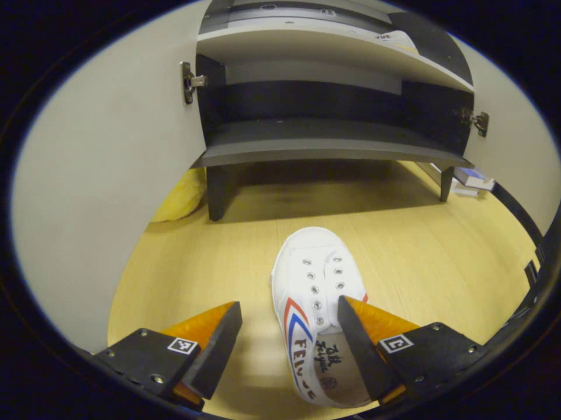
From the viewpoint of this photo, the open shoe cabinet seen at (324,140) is 0.242 meters away.
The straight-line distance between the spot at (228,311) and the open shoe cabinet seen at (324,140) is 0.256 meters.
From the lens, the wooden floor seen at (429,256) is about 0.214 meters away.
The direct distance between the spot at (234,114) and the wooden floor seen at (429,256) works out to 0.582 meters.
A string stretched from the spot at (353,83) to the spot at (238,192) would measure 0.482 meters.
